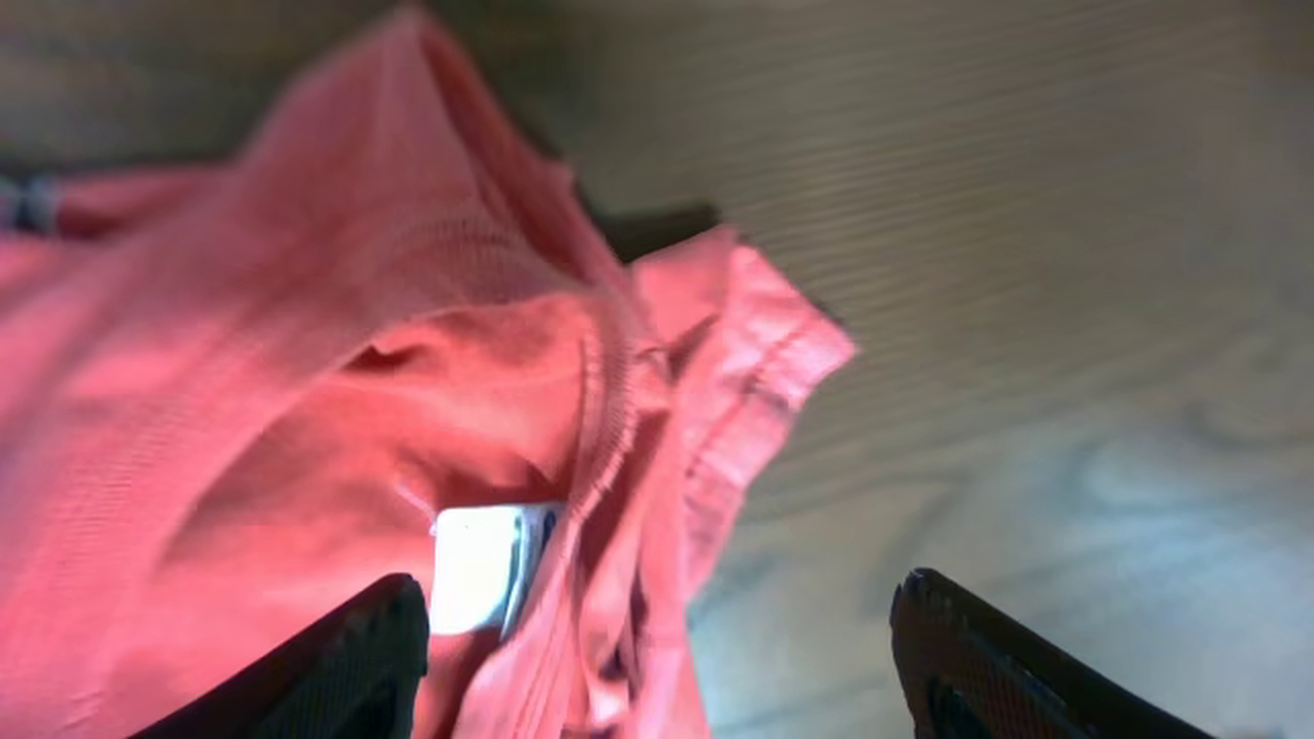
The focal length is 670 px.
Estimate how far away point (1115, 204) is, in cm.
26.6
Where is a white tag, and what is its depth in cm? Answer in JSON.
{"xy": [489, 540], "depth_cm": 19.5}
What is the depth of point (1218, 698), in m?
0.332
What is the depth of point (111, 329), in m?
0.155
